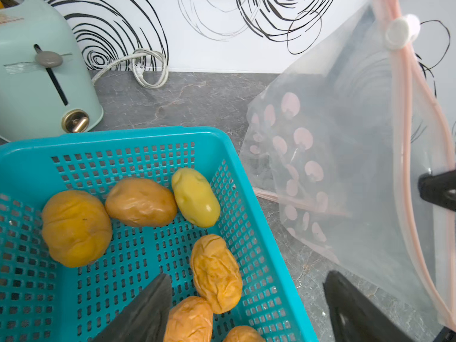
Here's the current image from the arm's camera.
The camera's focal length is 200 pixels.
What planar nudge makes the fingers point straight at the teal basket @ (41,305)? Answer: 210mm to the left, 118mm down
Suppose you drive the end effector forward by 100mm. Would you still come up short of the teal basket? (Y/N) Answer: N
